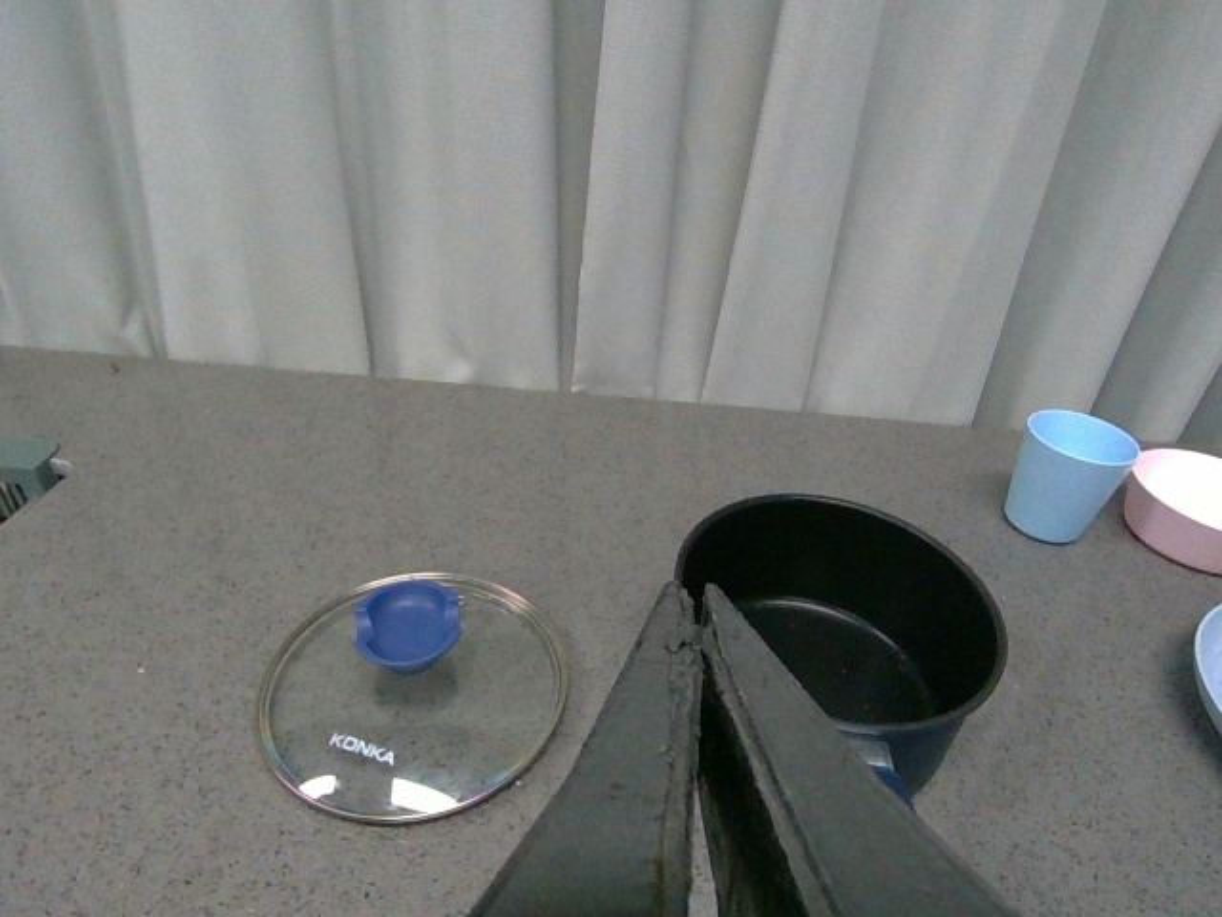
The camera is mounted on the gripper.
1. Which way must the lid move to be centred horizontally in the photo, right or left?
Right
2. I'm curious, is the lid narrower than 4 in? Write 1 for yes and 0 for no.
0
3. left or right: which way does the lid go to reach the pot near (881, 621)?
Right
